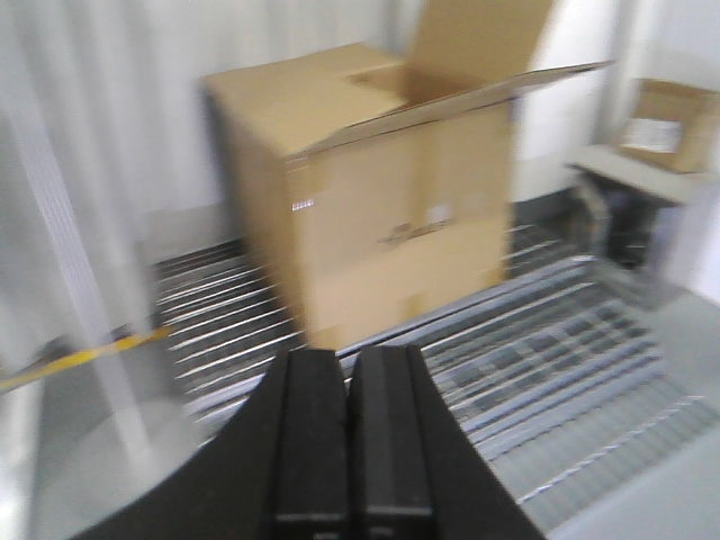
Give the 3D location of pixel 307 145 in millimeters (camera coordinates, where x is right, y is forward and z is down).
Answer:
(-61, 865, -155)

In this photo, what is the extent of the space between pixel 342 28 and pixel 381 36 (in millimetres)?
114

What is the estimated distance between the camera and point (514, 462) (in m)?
1.115

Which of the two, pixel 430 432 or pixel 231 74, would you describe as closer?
pixel 430 432

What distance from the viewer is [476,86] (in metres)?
1.164

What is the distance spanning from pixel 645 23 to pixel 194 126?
4.019ft

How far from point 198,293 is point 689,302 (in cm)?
128.9

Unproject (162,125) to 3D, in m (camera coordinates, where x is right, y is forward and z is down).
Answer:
(-0.466, 1.413, -0.304)

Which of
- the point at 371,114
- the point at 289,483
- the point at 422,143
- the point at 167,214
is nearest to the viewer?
the point at 289,483

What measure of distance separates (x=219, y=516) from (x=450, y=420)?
0.043 m

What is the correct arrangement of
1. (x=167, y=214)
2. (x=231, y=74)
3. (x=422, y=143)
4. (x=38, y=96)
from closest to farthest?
(x=422, y=143)
(x=38, y=96)
(x=231, y=74)
(x=167, y=214)

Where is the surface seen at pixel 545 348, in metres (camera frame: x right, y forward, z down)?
(0.425, 1.200, 0.221)

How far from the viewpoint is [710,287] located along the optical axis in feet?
4.880

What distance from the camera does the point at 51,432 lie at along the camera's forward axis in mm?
1273

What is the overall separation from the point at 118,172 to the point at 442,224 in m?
0.820

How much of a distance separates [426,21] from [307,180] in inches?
25.56

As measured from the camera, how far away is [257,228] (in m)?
1.246

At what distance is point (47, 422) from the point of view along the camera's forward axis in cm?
129.8

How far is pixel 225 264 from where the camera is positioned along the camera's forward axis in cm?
147.3

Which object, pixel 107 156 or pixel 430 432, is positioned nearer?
pixel 430 432

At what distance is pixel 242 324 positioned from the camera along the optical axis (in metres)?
1.237

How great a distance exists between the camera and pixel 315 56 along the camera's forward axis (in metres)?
1.420

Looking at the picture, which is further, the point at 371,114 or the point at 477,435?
the point at 477,435
